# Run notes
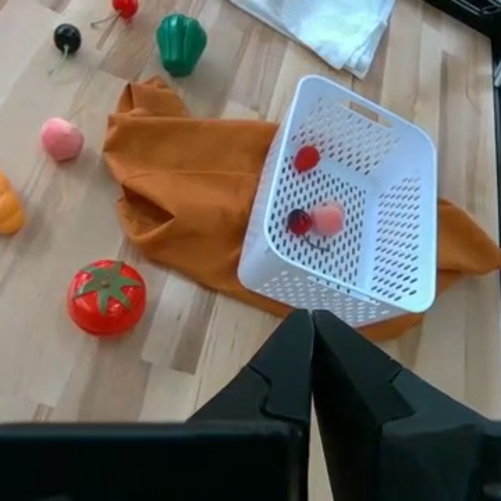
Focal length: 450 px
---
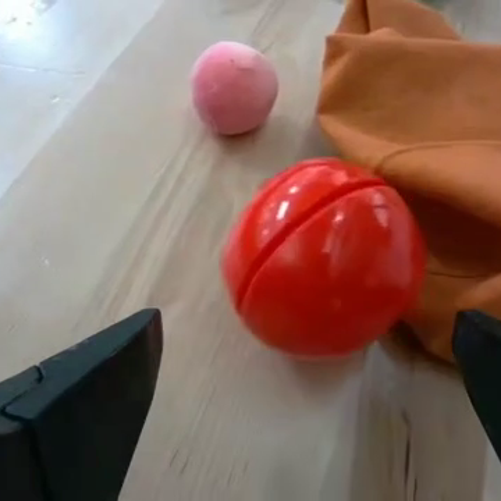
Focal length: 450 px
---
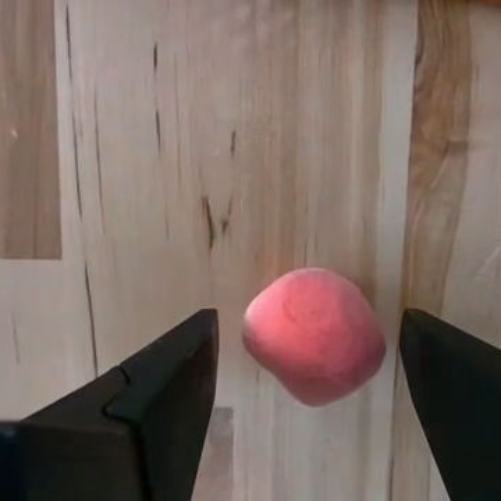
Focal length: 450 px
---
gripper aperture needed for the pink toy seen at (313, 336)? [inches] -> About 1.3 in.
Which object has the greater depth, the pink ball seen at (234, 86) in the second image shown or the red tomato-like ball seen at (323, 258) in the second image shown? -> The pink ball.
